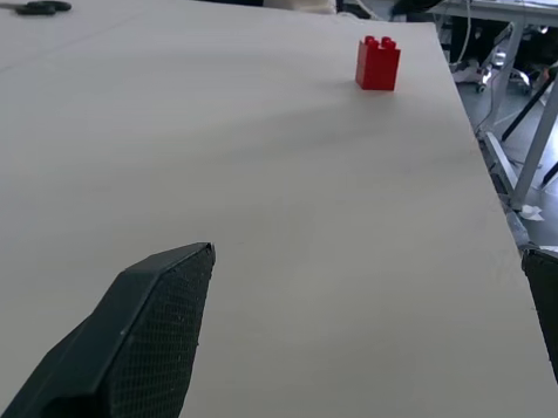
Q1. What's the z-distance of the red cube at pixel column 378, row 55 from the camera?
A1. approx. 41.5 cm

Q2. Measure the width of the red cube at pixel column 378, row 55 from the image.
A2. approx. 3.7 cm

